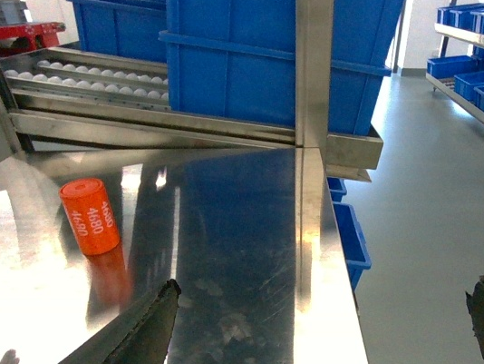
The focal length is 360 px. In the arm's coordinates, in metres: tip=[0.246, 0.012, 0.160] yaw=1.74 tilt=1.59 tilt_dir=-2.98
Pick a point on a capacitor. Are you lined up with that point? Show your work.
Capacitor: pixel (91, 218)
Going straight down, the gripper lands: below the picture
Offset right in the picture ≈ -0.242 m
Offset up in the picture ≈ 0.281 m
Picture right, in the arm's axes = (cos(yaw), sin(yaw)) = (cos(1.74), sin(1.74)) = (-0.168, 0.986)
Picture up, in the arm's axes = (-sin(yaw), cos(yaw)) = (-0.986, -0.168)
Move = offset right · picture right + offset up · picture up = -0.242 · (-0.168, 0.986) + 0.281 · (-0.986, -0.168) = (-0.236, -0.286) m
Goal = tip + move = (0.246, 0.012) + (-0.236, -0.286) = (0.010, -0.274) m
Length of the move = √((-0.236)² + (-0.286)²) = 0.371 m
Lined up (within 0.02 m)? 0.371 ≥ 0.02, so no
